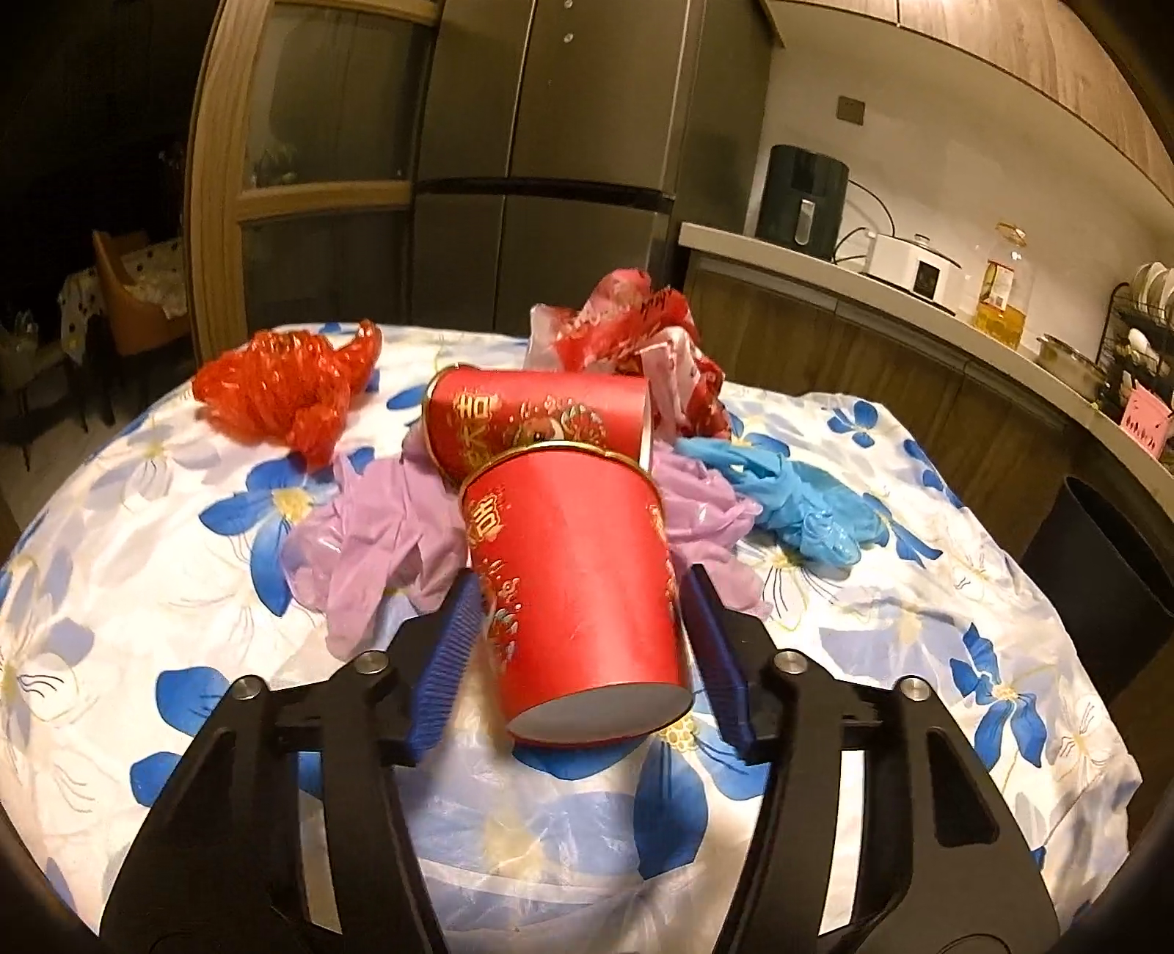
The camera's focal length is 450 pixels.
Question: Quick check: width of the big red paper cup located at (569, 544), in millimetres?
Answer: 51mm

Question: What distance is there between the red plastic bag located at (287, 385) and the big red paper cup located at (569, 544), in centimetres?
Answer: 19.7cm

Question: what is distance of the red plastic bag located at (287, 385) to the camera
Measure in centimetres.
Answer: 20.8cm

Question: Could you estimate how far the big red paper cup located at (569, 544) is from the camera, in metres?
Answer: 0.116m

